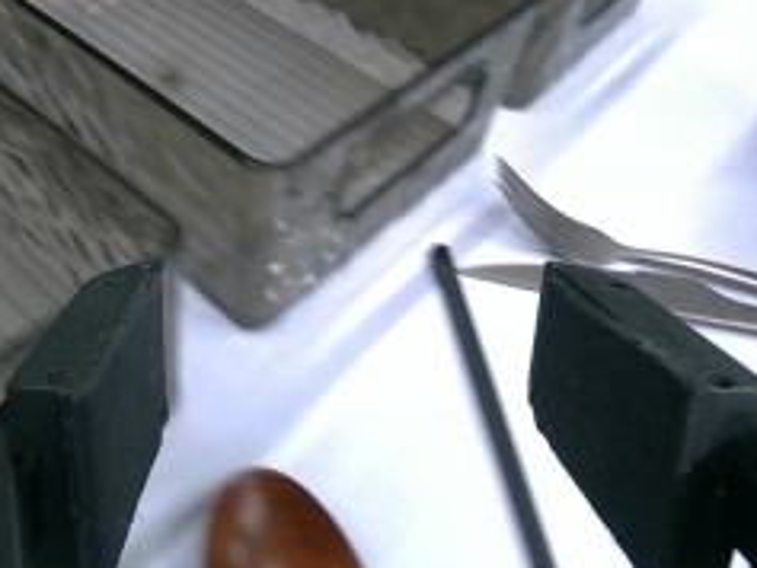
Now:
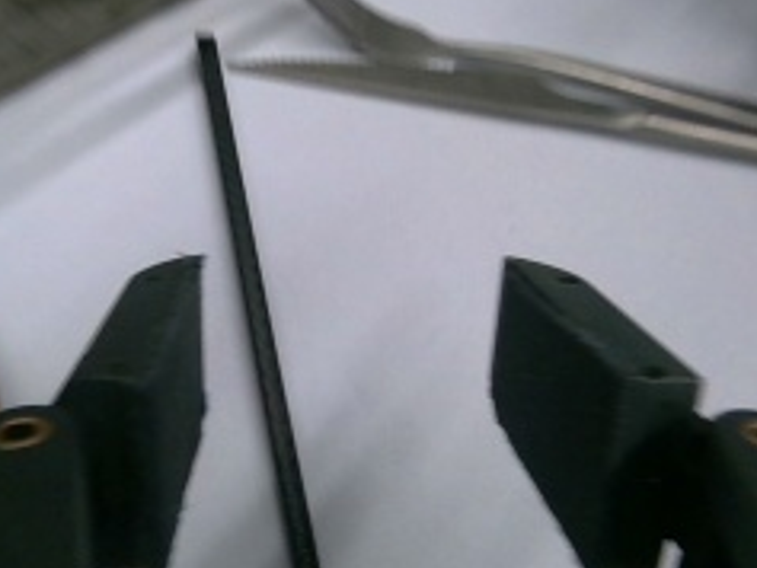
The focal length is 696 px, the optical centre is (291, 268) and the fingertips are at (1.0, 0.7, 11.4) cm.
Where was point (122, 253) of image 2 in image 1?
[412, 445]
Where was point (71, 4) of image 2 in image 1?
[353, 231]
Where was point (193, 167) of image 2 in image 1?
[448, 365]
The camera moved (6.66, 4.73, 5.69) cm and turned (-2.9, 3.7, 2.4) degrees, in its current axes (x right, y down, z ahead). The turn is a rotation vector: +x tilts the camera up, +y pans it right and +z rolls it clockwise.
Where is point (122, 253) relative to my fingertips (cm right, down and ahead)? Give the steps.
Same point in image 1: (412, 445)
Lens distortion: small
Corrected for the turn = (412, 445) rotated by (2.9, -3.7, -2.4) degrees = (371, 402)
Shift in x = 371 - 122 = 249 px
Pixels from centre = 371 - 291 = 80 px
Depth = (focal length · move right - pixels from centre · move ahead) / shift = (696 · 6.66 - 80 · 5.69) / 249 = (4635.36 - 455.2) / 249 = 4180.16 / 249 = 16.8 cm
Right of the camera = (x - centre x) · depth / focal length = (122 - 291) · 16.8 / 696 = -4.1 cm
Down from the camera = (y - centre y) · depth / focal length = (253 - 268) · 16.8 / 696 = -0.4 cm
Offset = (right, down, depth) - fingertips = (-4.1, -0.4, 16.8) - (1.0, 0.7, 11.4) = (-5.1, -1.1, 5.4) cm
Between the fingers? no
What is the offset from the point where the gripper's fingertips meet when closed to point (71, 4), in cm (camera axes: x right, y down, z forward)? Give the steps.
Same point in image 1: (353, 231)
Lens distortion: small
Corrected for the turn = (353, 231) rotated by (2.9, -3.7, -2.4) degrees = (306, 194)
Shift in x = 306 - 71 = 235 px
Pixels from centre = 306 - 291 = 15 px
Depth = (focal length · move right - pixels from centre · move ahead) / shift = (696 · 6.66 - 15 · 5.69) / 235 = (4635.36 - 85.35) / 235 = 4550.01 / 235 = 19.4 cm
Right of the camera = (x - centre x) · depth / focal length = (71 - 291) · 19.4 / 696 = -6.1 cm
Down from the camera = (y - centre y) · depth / focal length = (4 - 268) · 19.4 / 696 = -7.4 cm
Offset = (right, down, depth) - fingertips = (-6.1, -7.4, 19.4) - (1.0, 0.7, 11.4) = (-7.1, -8.1, 8.0) cm
Between the fingers? no
